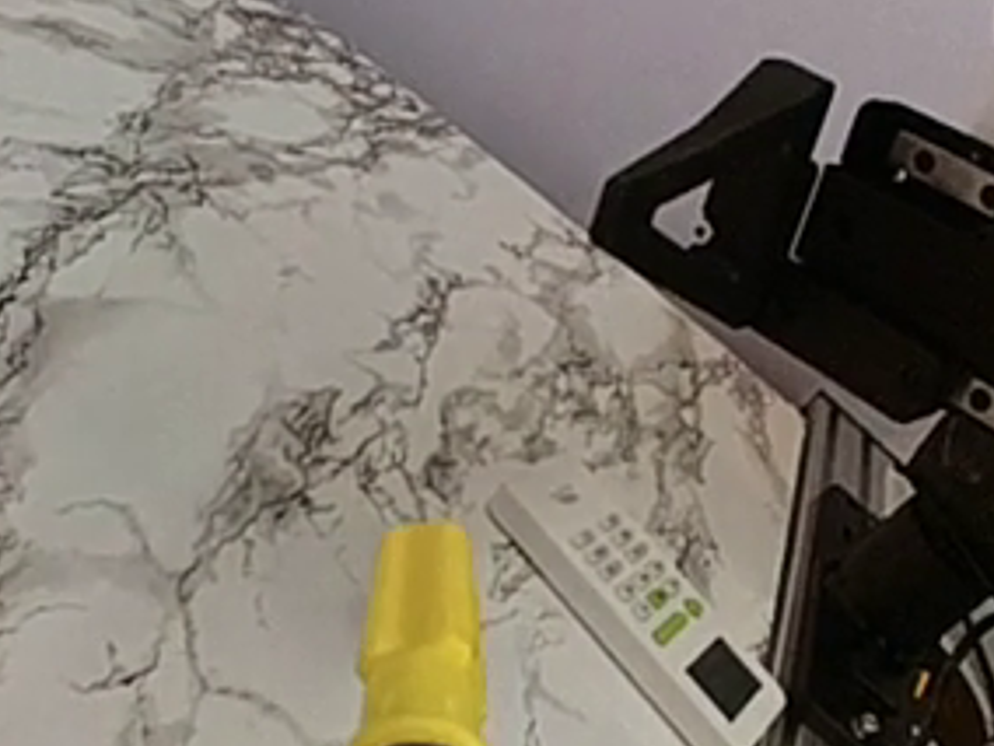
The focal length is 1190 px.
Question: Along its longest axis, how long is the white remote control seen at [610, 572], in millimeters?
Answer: 134 millimeters

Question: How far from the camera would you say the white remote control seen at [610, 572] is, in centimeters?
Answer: 43.8 centimeters

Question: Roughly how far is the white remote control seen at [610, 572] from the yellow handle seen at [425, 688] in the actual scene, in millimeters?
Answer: 308 millimeters

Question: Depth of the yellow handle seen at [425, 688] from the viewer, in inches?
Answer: 5.6 inches

